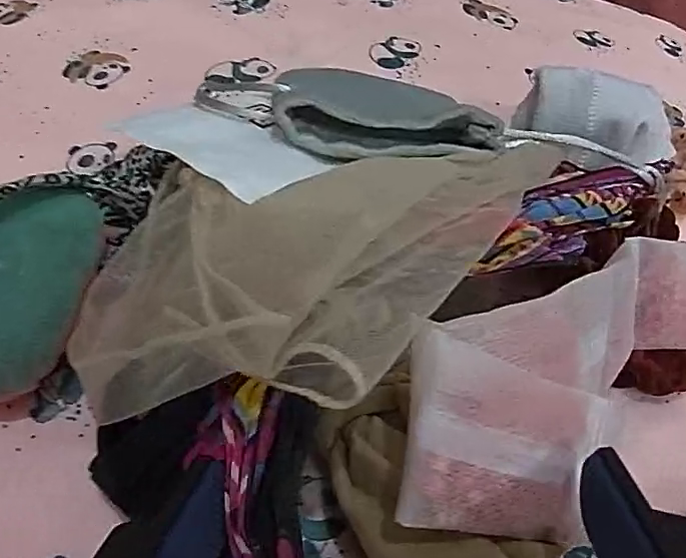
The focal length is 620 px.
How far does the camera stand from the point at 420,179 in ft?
0.482

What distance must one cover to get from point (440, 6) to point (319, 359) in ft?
0.962

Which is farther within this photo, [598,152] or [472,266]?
[598,152]

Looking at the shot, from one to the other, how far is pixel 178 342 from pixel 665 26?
44.6 cm

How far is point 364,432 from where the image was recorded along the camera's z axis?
14.5cm

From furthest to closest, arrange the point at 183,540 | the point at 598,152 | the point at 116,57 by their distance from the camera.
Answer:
the point at 116,57 > the point at 598,152 > the point at 183,540

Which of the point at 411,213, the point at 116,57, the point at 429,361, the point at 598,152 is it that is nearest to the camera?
the point at 429,361

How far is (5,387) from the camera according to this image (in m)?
0.153

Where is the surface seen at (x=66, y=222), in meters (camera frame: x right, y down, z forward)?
(-0.082, -0.017, 0.169)

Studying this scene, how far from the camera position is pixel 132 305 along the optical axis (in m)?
0.140

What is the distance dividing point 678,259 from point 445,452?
0.390 ft

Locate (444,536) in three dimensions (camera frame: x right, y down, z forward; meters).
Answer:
(0.021, 0.055, 0.123)

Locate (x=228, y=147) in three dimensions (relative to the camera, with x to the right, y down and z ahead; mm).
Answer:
(-31, -35, 162)

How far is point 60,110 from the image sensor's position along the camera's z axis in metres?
0.249

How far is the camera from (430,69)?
296mm

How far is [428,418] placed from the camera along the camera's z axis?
117mm

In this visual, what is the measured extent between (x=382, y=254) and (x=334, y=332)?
0.021 meters

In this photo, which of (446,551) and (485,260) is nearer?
(446,551)

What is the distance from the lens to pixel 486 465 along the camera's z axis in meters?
0.116

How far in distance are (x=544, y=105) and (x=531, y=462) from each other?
145mm

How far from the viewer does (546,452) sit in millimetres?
120

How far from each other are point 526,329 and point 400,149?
0.060 metres

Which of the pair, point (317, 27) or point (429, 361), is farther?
point (317, 27)
